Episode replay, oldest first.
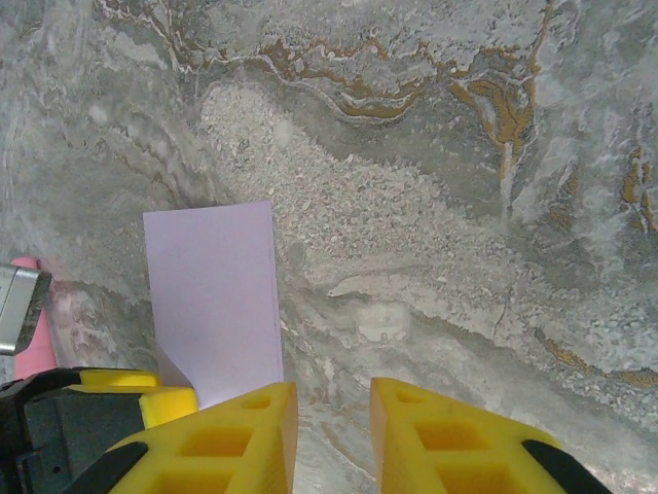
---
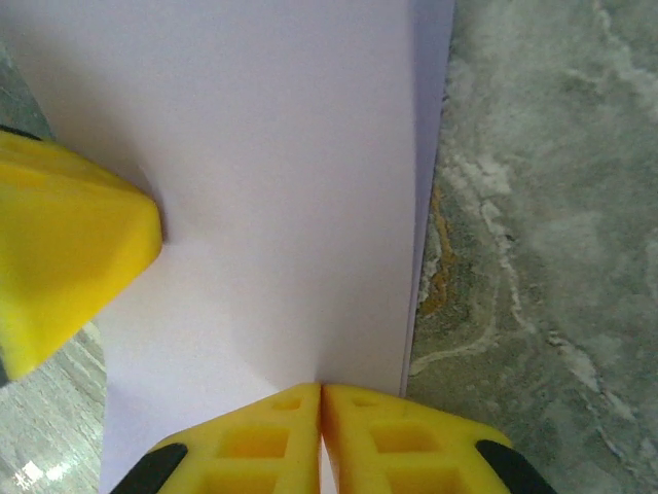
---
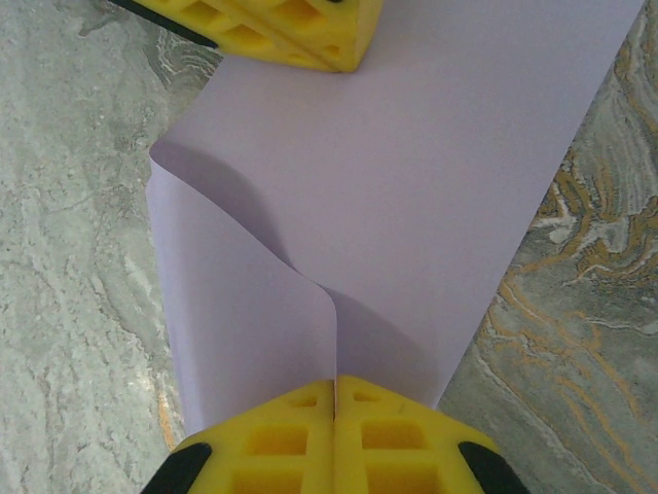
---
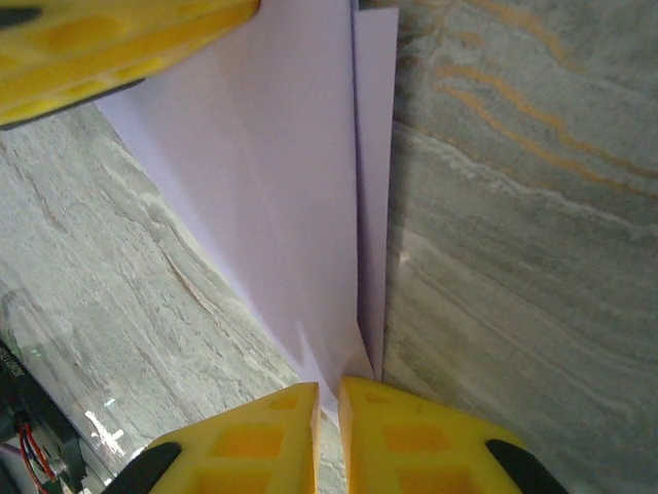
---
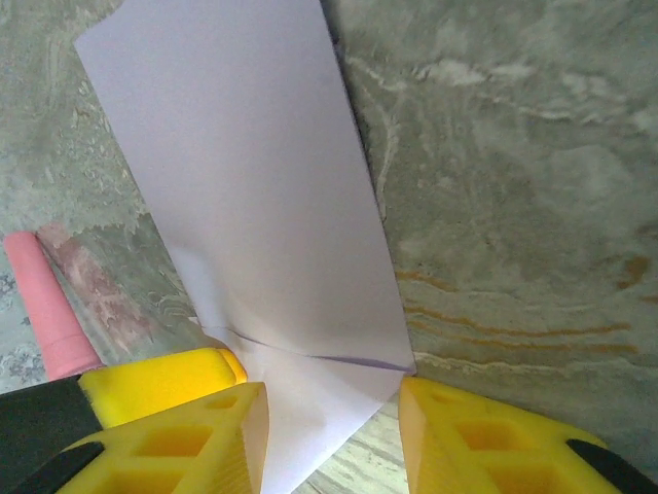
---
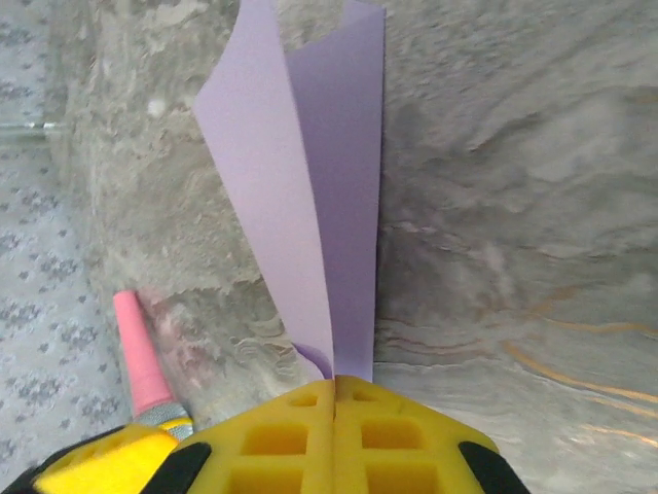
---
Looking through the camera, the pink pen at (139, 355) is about 38.4 cm away.
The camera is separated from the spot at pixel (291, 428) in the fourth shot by 6.8 cm.
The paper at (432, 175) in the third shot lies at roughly 10.1 cm from the camera.
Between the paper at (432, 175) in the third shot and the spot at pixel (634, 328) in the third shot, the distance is 5.7 cm.
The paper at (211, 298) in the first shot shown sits 22.7 cm from the camera.
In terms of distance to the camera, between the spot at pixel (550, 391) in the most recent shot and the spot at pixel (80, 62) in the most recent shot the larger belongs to the spot at pixel (80, 62) in the most recent shot.
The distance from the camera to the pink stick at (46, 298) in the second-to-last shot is 30.4 cm.
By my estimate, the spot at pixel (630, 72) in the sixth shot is 8.8 cm from the camera.
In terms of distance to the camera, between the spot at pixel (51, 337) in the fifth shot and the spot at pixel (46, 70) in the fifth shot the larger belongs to the spot at pixel (51, 337) in the fifth shot.
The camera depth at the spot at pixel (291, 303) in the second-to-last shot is 10.9 cm.
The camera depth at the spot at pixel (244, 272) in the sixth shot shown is 23.8 cm.
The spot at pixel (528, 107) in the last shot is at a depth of 10.4 cm.
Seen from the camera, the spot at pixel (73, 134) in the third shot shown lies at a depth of 12.5 cm.
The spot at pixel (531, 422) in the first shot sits 12.4 cm from the camera.
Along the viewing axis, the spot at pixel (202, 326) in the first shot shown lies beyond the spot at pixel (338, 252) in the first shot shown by 6.9 cm.
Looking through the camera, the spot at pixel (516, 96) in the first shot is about 11.8 cm away.
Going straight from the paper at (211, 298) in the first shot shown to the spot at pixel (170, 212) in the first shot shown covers 6.2 cm.
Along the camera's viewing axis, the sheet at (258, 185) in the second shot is 8.0 cm out.
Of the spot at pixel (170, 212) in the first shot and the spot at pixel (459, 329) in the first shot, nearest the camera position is the spot at pixel (459, 329) in the first shot.
